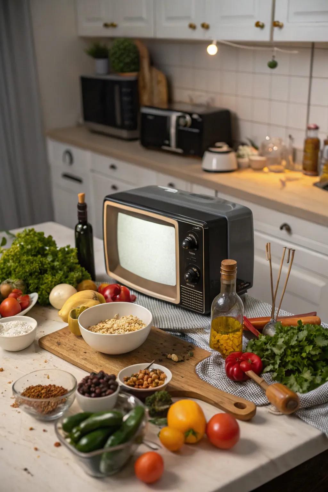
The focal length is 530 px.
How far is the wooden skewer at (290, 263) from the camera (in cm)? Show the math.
Edges: (291, 248), (277, 319)
Real size ~ 17.2 cm
Size in pixels = sqrt((291 - 277)**2 + (319 - 248)**2) = 72 px
Distance from the camera = focal length * real size / size in pixels = 530 * 17.2 / 72 = 126.6 cm
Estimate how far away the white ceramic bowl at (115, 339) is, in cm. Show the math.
Edges: (78, 324), (152, 324)
Real size ~ 17.6 cm
Size in pixels = 152 - 78 = 74 px
Distance from the camera = focal length * real size / size in pixels = 530 * 17.6 / 74 = 126.1 cm
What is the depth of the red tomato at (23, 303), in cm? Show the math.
Edges: (21, 294), (26, 308)
Real size ~ 4.0 cm
Size in pixels = sqrt((26 - 21)**2 + (308 - 294)**2) = 15 px
Distance from the camera = focal length * real size / size in pixels = 530 * 4.0 / 15 = 141.3 cm
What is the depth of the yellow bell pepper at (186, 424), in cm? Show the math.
Edges: (187, 399), (187, 444)
Real size ~ 8.4 cm
Size in pixels = 444 - 399 = 45 px
Distance from the camera = focal length * real size / size in pixels = 530 * 8.4 / 45 = 98.9 cm
